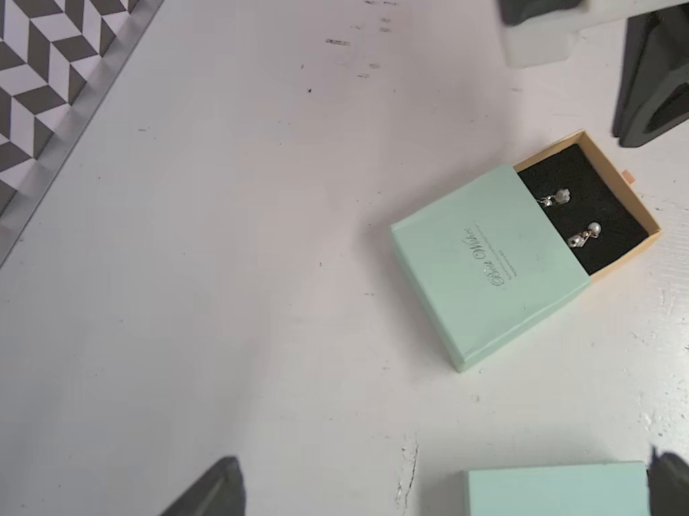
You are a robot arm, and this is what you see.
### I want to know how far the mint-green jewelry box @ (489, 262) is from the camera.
0.282 metres

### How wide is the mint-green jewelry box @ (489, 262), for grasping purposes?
0.092 metres

